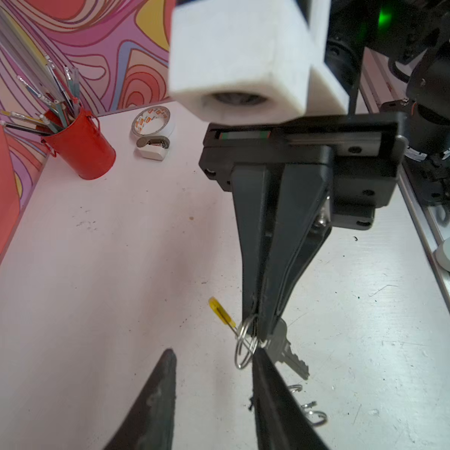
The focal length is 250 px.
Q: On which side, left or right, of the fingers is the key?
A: right
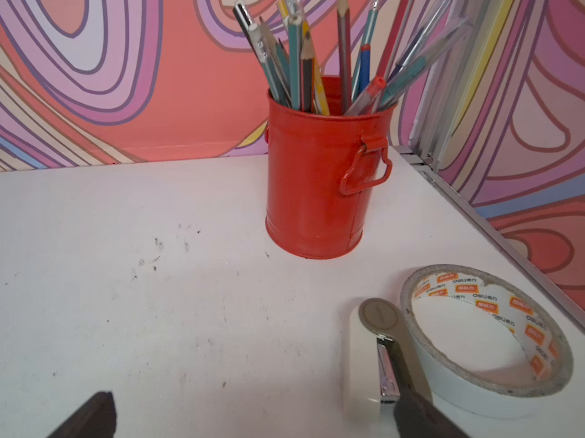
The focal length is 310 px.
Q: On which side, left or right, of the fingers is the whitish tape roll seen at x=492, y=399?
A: right
